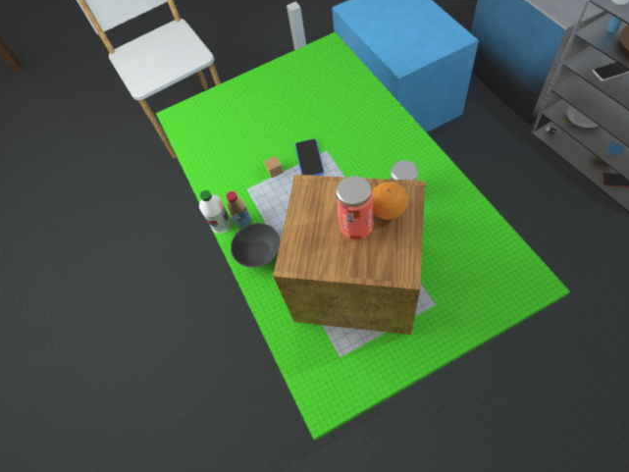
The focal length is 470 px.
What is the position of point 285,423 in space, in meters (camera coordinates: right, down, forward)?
(-0.117, 0.747, 1.850)

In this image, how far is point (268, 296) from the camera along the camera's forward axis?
127.5 cm

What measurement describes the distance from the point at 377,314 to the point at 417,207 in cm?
26.4

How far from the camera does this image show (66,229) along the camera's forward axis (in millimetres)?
2464

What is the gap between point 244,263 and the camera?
4.301 ft

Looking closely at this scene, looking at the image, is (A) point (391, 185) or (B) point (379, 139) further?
(B) point (379, 139)

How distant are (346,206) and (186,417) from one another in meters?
1.415

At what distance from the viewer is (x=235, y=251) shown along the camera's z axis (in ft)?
4.359

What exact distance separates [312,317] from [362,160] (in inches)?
21.79

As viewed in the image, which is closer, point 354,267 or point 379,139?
point 354,267

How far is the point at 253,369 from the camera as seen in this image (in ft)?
6.475

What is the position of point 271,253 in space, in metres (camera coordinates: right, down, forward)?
(-0.123, 0.050, 1.333)

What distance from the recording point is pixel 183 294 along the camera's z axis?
2.188 m

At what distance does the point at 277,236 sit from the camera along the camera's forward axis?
1.325 m

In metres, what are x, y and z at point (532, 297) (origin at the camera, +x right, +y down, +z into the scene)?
(0.553, 0.157, 1.188)

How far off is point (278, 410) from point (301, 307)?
93.2 centimetres

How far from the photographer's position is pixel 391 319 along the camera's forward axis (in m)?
1.100

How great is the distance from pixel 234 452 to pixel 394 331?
103.0cm

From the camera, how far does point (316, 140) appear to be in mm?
1521

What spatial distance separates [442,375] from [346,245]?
1.120m
